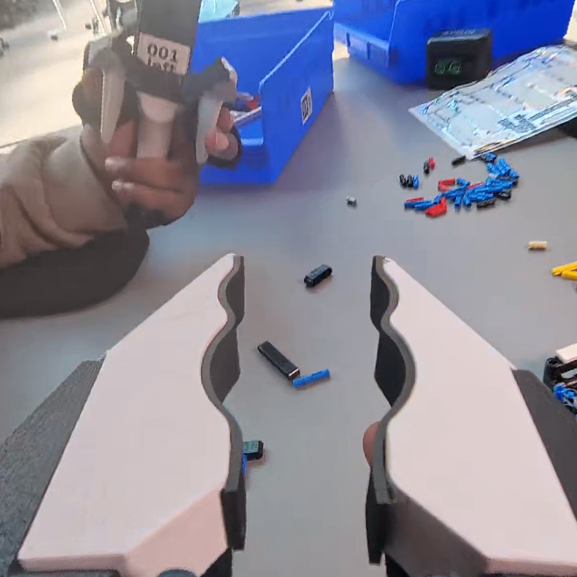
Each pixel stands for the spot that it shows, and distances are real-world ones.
measured distance the spot at column 524, row 414 to the spot at column 179, row 34 = 419 mm
measured distance the spot at column 432, row 408 to the spot at column 558, row 449 = 19 mm
measured distance the spot at column 210, row 237 to the spot at column 131, row 240 = 71 mm
farther from viewpoint the spot at column 210, row 237 vs the spot at column 179, row 34 = the spot at column 210, row 237
the spot at column 432, row 408 depth from viewpoint = 82 mm
the spot at column 174, row 473 distance from lens = 73 mm
